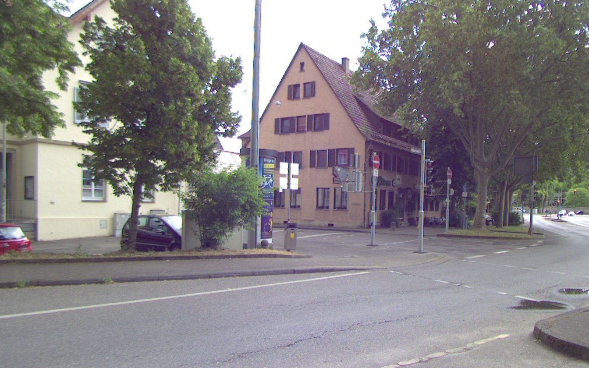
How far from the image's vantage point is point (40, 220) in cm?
2106

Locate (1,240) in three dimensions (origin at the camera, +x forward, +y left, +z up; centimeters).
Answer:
(1286, 844, -159)

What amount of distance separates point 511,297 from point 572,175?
2108 inches

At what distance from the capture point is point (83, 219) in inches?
885

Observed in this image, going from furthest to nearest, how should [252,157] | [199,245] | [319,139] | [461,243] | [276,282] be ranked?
[319,139], [461,243], [252,157], [199,245], [276,282]

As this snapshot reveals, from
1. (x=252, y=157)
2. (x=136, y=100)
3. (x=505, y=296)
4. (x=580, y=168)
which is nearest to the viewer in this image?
(x=505, y=296)

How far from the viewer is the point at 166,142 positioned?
9950 mm

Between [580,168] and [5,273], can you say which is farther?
[580,168]

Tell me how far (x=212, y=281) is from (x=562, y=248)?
16.0 metres

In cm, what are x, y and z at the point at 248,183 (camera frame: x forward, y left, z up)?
(1314, 138, 1)

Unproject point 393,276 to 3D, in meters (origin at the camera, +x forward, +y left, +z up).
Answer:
(9.48, -2.23, -1.99)

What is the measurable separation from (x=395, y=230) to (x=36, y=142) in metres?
20.4

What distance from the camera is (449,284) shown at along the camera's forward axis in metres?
8.55

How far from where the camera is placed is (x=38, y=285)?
761 centimetres

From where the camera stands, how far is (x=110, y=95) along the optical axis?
10.3 m

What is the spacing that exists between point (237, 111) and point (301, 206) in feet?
78.3

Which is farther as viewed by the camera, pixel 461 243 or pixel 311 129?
pixel 311 129

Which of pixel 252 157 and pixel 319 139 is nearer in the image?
pixel 252 157

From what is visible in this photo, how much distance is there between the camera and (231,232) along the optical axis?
14.3 metres

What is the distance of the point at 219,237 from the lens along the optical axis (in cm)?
1215

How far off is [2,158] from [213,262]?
61.3 ft

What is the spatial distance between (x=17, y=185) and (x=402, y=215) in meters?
28.6

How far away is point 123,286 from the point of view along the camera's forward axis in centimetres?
770
